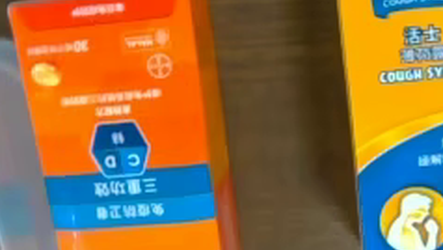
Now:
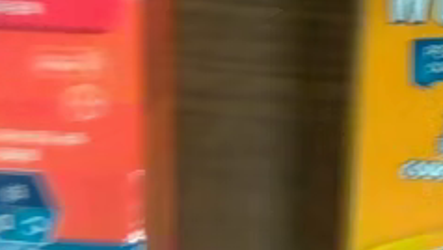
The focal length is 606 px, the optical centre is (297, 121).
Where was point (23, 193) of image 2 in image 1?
[122, 137]
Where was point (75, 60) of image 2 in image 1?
[150, 37]
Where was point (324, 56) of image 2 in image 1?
[321, 25]
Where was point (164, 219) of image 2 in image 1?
[221, 159]
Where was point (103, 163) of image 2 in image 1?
[175, 107]
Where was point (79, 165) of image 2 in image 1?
[159, 111]
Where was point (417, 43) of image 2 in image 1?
out of view
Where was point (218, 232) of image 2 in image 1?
[263, 172]
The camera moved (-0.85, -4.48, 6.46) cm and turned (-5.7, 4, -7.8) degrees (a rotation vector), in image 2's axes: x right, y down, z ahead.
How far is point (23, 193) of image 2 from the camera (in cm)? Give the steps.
Same point in image 1: (122, 137)
Lens distortion: small
Corrected for the turn = (122, 137) rotated by (5.7, -4, 7.8) degrees = (78, 49)
Parallax in y = 49 - 193 = -144 px
Pixels from centre = 49 - 121 = -72 px
Depth = (focal length × move down - pixels from centre × move ahead) / parallax = (606 × (-4.48) - (-72) × 6.46) / (-144) = (-2714.88 - (-465.12)) / (-144) = -2249.76 / (-144) = 15.6 cm
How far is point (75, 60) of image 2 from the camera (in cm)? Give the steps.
Same point in image 1: (150, 37)
Lens distortion: small
Corrected for the turn = (150, 37) rotated by (5.7, -4, 7.8) degrees = (118, -51)
Parallax in y = -51 - 60 = -111 px
Pixels from centre = -51 - 121 = -172 px
Depth = (focal length × move down - pixels from centre × move ahead) / parallax = (606 × (-4.48) - (-172) × 6.46) / (-111) = (-2714.88 - (-1111.12)) / (-111) = -1603.76 / (-111) = 14.4 cm
